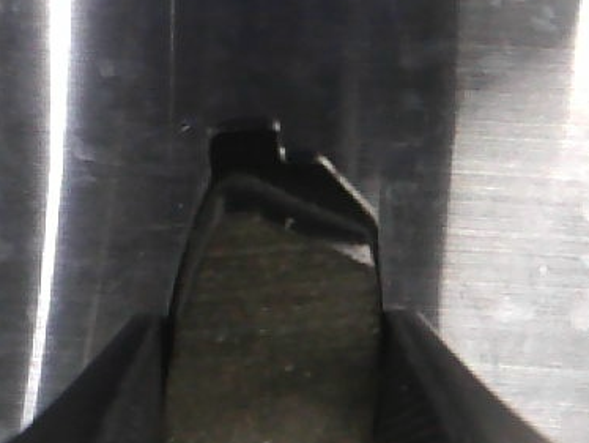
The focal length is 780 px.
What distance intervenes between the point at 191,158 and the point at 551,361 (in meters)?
0.093

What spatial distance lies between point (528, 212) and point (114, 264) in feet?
0.313

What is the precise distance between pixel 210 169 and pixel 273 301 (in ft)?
0.236

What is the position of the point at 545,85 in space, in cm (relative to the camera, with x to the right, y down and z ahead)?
(5.6, -3.1, 17.6)

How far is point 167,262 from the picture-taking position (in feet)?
0.589

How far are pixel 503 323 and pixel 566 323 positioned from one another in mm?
14

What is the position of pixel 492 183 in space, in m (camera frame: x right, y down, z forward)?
(0.045, -0.009, 0.178)

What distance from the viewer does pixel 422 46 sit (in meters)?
0.176

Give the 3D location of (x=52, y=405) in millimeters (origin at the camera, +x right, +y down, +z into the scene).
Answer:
(-28, 21, 91)

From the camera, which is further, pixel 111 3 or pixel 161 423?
pixel 111 3

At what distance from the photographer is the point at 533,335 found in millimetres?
178

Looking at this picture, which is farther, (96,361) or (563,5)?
(563,5)

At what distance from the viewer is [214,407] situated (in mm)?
117

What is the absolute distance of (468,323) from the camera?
0.180 meters

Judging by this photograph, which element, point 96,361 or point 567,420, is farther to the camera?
point 567,420

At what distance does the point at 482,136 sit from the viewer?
0.177 metres

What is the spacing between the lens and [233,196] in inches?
4.24

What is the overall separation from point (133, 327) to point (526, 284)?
0.098 metres

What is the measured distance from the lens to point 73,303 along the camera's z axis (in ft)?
0.596

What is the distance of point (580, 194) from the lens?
17.7 centimetres

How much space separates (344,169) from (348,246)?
7.0 centimetres
